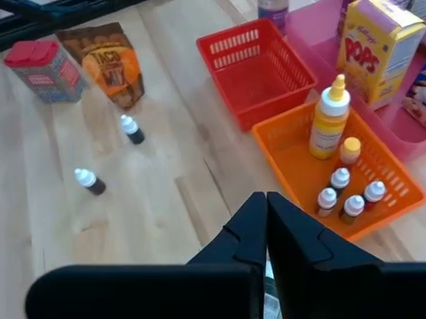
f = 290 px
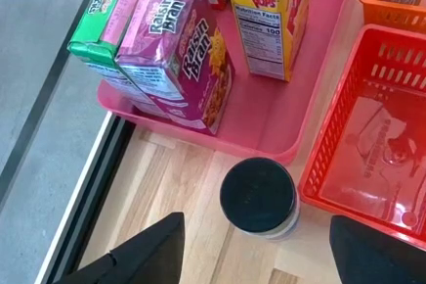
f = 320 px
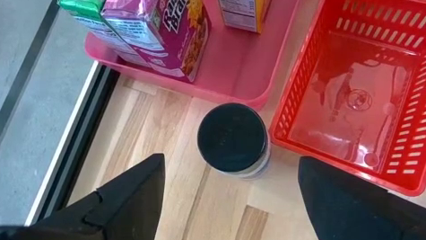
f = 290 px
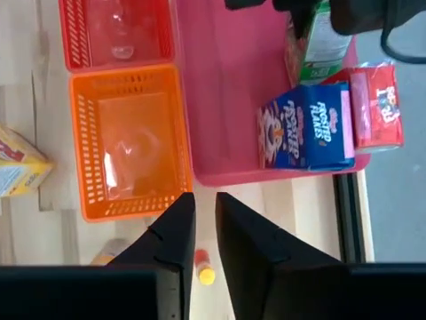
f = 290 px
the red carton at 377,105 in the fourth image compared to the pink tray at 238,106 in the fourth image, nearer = the red carton
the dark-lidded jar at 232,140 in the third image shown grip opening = 4.5 cm
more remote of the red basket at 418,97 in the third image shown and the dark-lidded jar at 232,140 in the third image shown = the red basket
